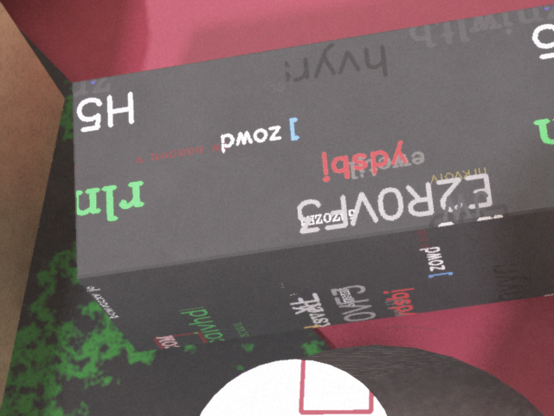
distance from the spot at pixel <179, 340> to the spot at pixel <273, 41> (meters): 0.126
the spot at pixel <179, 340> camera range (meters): 0.568
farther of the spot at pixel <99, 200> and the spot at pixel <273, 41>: spot at pixel <273, 41>
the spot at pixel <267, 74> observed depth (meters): 0.527
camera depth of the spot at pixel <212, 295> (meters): 0.532
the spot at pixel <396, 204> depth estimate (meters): 0.500
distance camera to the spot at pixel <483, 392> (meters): 0.295
